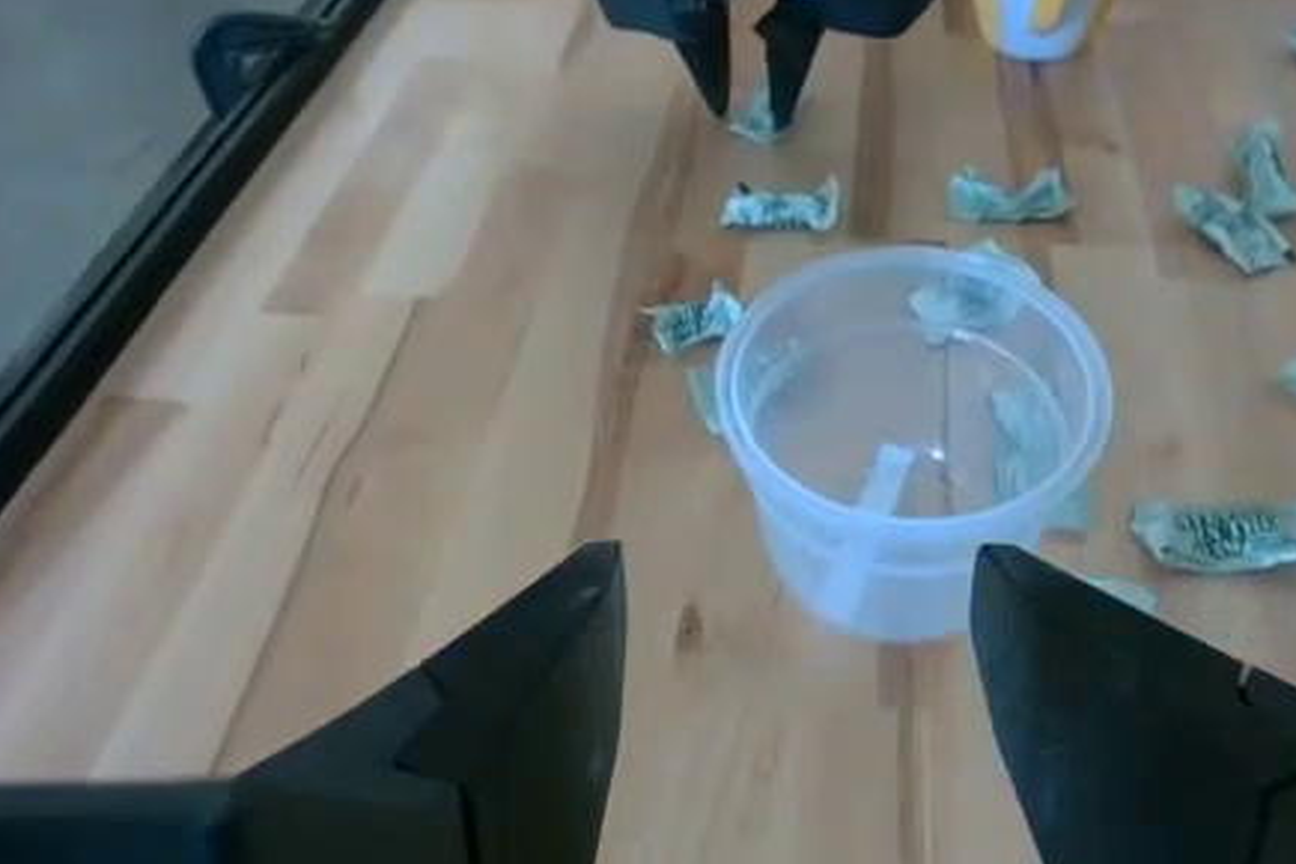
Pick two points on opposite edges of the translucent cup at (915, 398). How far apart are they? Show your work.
True size ≈ 11.3 cm
Edges: (776, 561), (1026, 269)
Size in pixels = √((1026 - 776)² + (561 - 269)²) = 384 px
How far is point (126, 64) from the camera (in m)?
2.39
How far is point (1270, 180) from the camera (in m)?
0.42
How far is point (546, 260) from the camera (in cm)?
44.0
